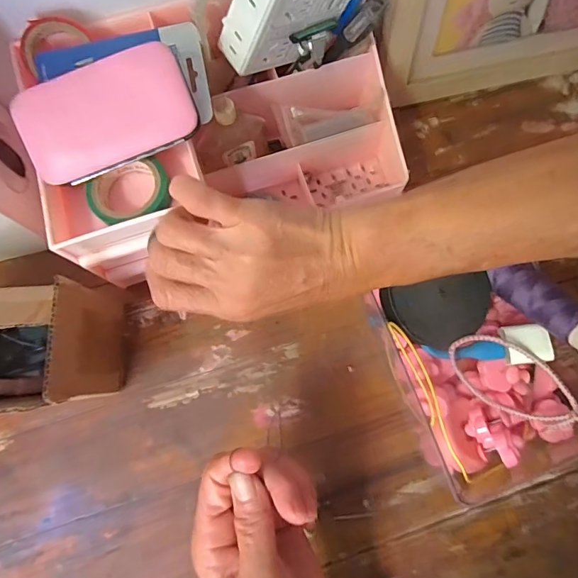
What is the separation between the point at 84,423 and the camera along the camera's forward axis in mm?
364

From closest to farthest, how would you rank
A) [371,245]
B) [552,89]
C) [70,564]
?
[371,245] < [70,564] < [552,89]

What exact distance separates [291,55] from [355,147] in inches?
4.16

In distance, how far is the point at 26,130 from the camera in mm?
271

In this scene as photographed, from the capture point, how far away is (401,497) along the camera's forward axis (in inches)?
13.82

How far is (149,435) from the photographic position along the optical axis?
1.191 ft

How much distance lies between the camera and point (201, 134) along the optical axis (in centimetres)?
33.0

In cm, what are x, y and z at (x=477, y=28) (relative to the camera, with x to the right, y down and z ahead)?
(16.7, -23.2, 35.8)

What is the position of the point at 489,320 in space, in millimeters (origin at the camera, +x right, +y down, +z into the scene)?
(167, 24, 353)

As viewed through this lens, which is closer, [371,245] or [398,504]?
[371,245]

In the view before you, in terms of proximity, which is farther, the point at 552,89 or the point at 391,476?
the point at 552,89

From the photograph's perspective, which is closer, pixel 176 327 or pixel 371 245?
pixel 371 245

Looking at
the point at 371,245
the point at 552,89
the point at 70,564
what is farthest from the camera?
the point at 552,89

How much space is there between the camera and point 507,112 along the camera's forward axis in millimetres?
415

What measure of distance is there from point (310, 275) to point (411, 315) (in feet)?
0.320

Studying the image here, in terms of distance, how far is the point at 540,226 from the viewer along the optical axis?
0.200 metres

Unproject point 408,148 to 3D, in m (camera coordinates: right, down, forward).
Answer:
(0.117, -0.139, 0.406)

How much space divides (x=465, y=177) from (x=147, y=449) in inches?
12.32

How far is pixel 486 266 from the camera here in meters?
0.228

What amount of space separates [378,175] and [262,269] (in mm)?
207

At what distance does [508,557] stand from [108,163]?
0.417m

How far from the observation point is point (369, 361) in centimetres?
36.9

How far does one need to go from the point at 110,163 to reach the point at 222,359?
180mm
